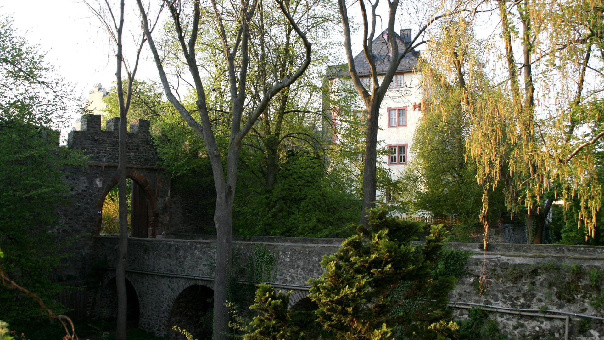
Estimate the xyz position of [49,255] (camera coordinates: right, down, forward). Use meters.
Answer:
(-7.45, 2.51, 16.08)

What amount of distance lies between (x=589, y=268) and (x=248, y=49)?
12.8 metres

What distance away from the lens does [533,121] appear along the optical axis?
7180 mm

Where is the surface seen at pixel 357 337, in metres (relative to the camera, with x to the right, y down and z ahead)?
(0.71, 2.17, 7.06)

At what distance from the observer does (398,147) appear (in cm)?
3428

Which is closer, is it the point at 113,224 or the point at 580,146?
the point at 580,146

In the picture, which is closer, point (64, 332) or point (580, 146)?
point (580, 146)

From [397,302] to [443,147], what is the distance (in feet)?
58.0

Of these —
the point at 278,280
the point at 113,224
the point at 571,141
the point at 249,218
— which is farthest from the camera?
the point at 113,224

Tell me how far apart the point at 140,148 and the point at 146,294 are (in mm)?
5855

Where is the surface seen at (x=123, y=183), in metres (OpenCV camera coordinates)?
(-5.23, 0.39, 15.99)

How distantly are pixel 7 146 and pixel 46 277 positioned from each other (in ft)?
11.6

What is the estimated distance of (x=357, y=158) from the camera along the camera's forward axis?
1864cm

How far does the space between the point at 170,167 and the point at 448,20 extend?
1329 cm

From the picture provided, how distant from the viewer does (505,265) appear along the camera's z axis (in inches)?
343

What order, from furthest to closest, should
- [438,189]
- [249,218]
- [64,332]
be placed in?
1. [438,189]
2. [249,218]
3. [64,332]

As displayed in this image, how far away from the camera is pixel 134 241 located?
1638 centimetres

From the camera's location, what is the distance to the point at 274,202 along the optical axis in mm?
18312

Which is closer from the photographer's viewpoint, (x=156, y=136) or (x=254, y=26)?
(x=254, y=26)

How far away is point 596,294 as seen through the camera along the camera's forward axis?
7.78 meters

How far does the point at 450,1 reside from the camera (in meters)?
8.09

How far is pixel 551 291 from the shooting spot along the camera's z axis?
323 inches

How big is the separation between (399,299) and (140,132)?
13639 mm
